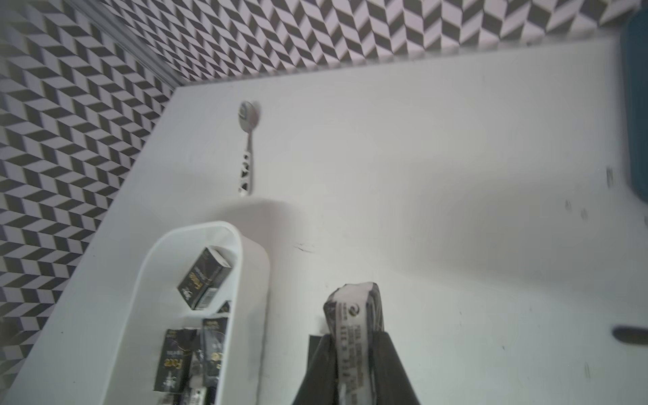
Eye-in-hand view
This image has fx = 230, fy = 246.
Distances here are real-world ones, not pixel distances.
1. Length of the straight line joining pixel x=202, y=356 and pixel x=122, y=97? A rough figure will do. Reply in plain English.
About 56 cm.
2. Length of the straight line joining pixel x=587, y=271 and pixel x=427, y=305? A rough figure will do. Reply in plain English.
About 13 cm.
3. Length of the straight line joining pixel x=479, y=61 and pixel x=159, y=357? A rough figure will do. Reply in plain English.
About 54 cm.
4. please estimate depth for pixel x=479, y=61
A rough figure will do. Reply in plain English.
I'd estimate 29 cm.
5. How much distance separates the camera from pixel x=159, y=357? A rough figure will do. Reply in plain English.
It's 29 cm away.
6. pixel x=587, y=271 further from lens than pixel x=122, y=97
No.
7. Pixel x=588, y=217 and pixel x=202, y=356: which of them is farther from the lens? Reply in plain English.
Pixel x=202, y=356 is the more distant one.
8. Has pixel x=427, y=305 got more than 50 cm of space between it and the camera?
No.
